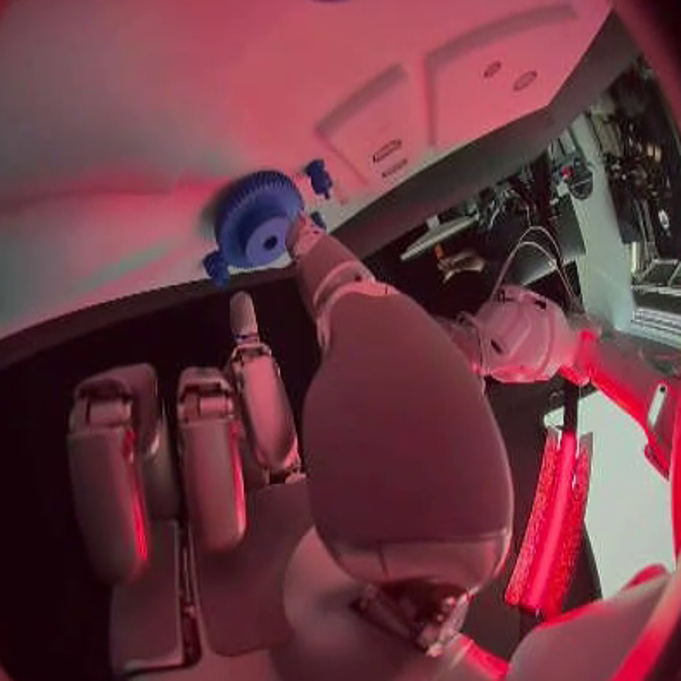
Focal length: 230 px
depth diff the spot at pixel (422, 151) - the spot at pixel (346, 130) (cm) = 6.4
viewer distance to the spot at pixel (275, 197) (cm) = 12.4
the spot at pixel (346, 130) to the spot at pixel (158, 171) dist (cm) = 9.5
the spot at pixel (189, 201) range from camera (cm) = 9.9
depth of the spot at pixel (158, 171) (cm) = 6.8
